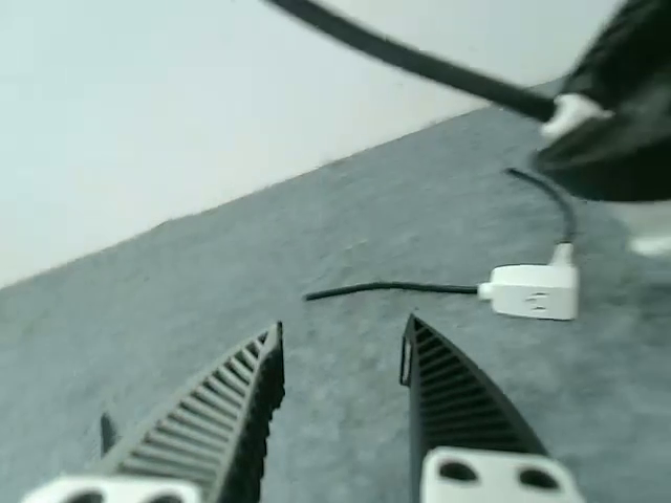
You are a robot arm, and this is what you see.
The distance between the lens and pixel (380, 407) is 29 cm.
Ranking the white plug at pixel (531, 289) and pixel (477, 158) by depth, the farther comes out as pixel (477, 158).
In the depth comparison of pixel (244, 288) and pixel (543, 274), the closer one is pixel (543, 274).
